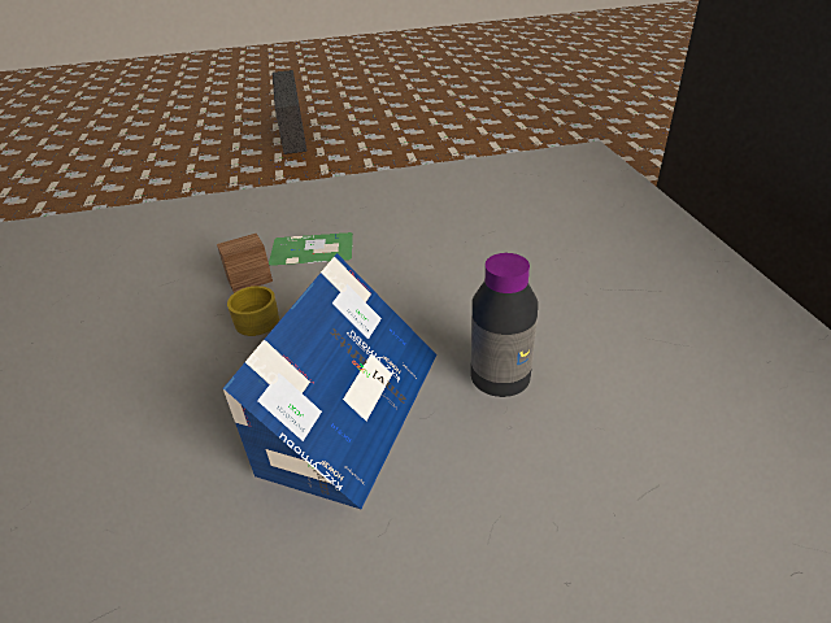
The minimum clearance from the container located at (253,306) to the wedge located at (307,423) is 69mm.
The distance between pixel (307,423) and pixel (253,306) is 197mm.
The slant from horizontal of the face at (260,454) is 90 deg.
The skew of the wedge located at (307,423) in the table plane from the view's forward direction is 22 deg.
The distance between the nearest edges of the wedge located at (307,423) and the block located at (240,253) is 122mm.
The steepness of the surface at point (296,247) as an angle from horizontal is 0 deg.
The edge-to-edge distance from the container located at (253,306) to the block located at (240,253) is 34mm.
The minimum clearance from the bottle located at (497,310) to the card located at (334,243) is 198mm.
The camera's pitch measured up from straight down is 52 deg.
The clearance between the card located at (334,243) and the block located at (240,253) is 6mm.
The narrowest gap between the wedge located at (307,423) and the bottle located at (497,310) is 32mm.
